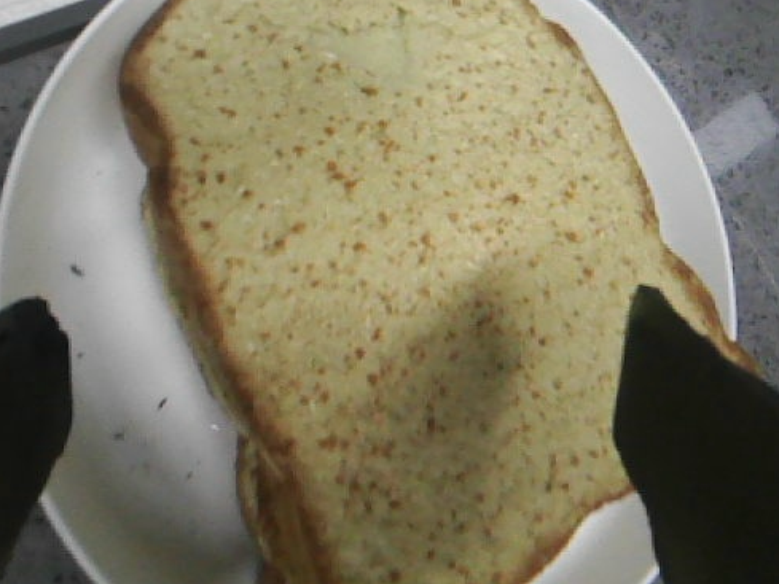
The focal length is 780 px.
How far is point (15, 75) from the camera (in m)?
0.179
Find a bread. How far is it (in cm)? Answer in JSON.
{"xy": [403, 220], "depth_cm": 15.8}
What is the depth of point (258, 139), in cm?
15.2
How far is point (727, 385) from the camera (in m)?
0.082
